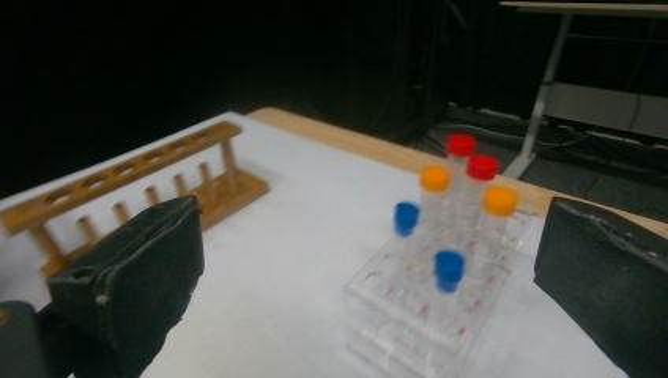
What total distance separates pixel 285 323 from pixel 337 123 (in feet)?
5.027

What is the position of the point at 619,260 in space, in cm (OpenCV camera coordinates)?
(5.6, 1.4, 6.6)

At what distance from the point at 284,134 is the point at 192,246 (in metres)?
0.529

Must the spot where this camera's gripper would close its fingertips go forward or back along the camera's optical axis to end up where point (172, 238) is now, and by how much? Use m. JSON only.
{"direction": "back", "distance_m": 0.041}

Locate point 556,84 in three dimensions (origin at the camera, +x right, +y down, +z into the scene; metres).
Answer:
(0.958, -0.447, 1.457)

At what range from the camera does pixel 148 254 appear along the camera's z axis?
0.064 meters

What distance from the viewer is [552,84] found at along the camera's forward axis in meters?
1.421

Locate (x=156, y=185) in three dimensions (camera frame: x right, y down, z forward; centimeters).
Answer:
(-24.7, -0.5, 47.8)

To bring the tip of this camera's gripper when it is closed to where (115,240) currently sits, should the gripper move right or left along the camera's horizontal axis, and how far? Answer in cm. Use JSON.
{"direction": "left", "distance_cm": 5.0}

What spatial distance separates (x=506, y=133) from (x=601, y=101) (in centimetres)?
54.6

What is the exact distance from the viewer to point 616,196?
1405 millimetres

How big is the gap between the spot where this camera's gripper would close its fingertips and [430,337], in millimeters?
125

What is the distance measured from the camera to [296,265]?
1.123 ft

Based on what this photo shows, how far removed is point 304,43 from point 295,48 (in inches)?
3.24

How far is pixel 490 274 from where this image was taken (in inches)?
9.18

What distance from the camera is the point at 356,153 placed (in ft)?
1.869

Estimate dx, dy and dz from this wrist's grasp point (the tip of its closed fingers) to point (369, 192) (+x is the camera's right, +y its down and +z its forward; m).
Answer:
(0.037, -0.001, 0.328)

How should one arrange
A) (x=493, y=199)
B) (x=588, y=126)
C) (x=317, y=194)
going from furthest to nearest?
(x=588, y=126)
(x=317, y=194)
(x=493, y=199)

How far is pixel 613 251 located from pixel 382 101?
1.636 meters

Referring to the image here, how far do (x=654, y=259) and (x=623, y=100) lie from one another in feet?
5.637

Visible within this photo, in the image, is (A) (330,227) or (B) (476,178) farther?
(A) (330,227)

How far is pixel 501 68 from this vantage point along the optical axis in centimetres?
196.8

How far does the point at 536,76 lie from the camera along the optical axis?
6.202ft

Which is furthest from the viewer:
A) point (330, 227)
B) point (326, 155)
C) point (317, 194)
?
point (326, 155)

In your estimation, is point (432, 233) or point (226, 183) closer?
point (432, 233)

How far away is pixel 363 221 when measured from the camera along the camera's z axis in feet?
1.292

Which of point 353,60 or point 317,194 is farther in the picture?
point 353,60
